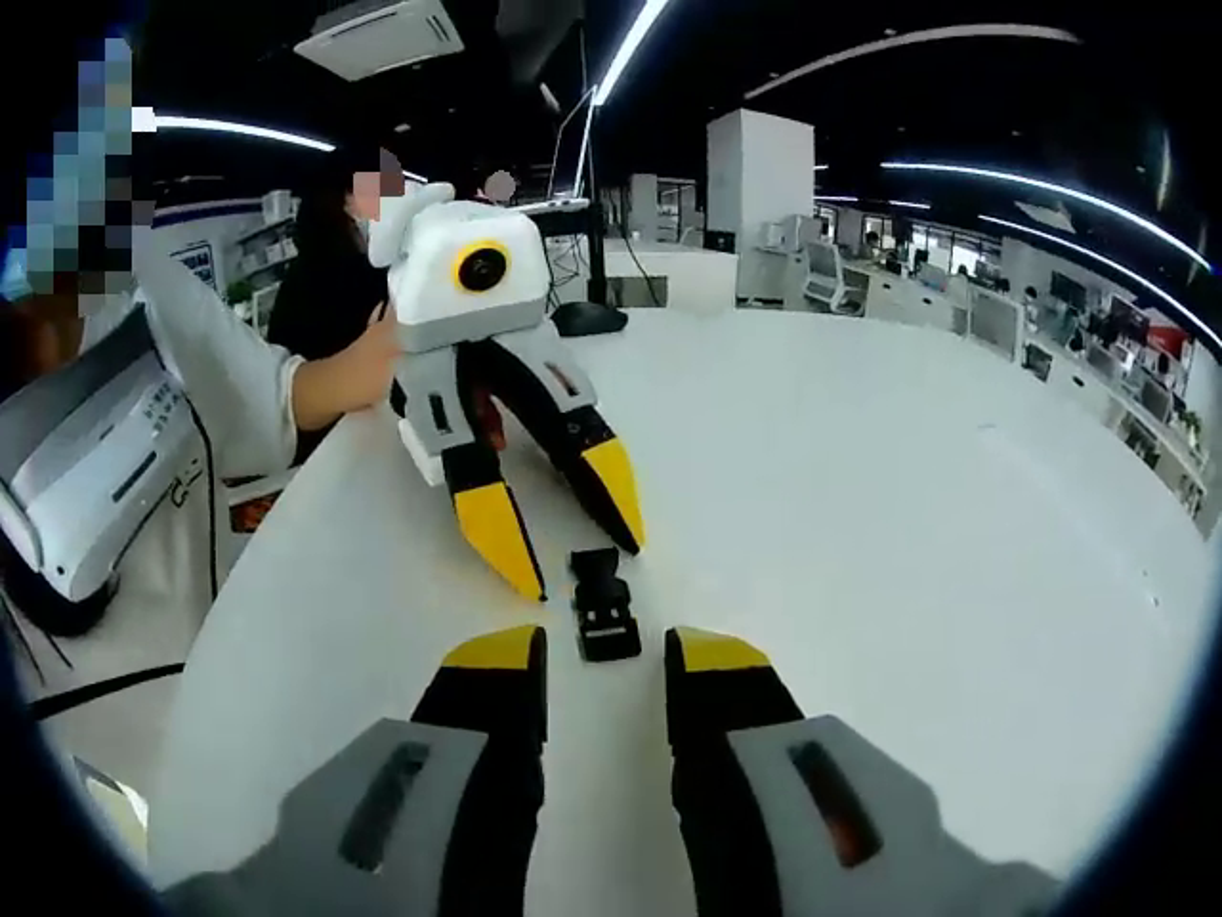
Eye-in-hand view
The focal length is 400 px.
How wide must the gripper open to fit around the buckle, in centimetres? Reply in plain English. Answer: The span of the buckle from edge to edge is 2.1 cm.
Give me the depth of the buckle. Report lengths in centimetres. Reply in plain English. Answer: Seen from the camera, the buckle lies at a depth of 13.4 cm.
